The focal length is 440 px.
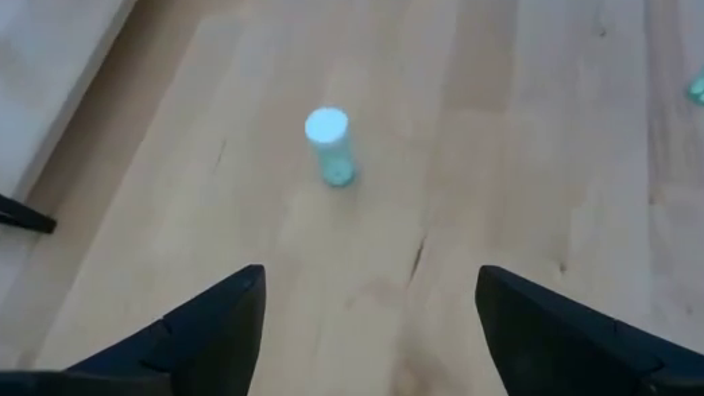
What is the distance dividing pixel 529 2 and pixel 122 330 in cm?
41.0

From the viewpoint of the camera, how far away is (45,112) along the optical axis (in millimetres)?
324

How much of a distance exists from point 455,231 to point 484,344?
0.244 feet

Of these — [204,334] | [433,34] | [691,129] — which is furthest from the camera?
[433,34]

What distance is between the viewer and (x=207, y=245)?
30.8 centimetres

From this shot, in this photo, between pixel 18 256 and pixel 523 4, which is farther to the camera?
pixel 523 4

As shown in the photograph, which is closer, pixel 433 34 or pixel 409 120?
pixel 409 120

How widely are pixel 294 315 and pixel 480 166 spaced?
165mm

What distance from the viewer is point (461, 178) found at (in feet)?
1.02

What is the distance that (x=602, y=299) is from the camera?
0.27 m

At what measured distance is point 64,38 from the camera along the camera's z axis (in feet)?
1.18

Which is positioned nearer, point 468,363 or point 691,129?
point 468,363

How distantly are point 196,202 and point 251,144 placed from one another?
0.205 feet

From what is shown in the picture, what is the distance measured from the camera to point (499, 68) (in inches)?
13.83

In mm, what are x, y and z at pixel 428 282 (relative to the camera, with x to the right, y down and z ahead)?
(48, 54, 281)

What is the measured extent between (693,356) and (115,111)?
0.42 metres

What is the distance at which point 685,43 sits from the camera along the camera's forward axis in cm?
34.4

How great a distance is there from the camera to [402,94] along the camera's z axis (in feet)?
1.15

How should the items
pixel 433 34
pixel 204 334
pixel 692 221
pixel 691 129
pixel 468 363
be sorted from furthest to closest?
pixel 433 34, pixel 691 129, pixel 692 221, pixel 468 363, pixel 204 334

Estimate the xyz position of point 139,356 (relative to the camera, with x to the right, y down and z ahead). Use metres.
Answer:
(-0.031, 0.023, 0.061)

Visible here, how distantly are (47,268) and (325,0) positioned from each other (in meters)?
0.33

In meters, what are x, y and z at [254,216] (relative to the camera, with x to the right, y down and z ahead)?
(-0.071, 0.013, 0.315)

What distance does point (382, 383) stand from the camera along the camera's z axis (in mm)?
256
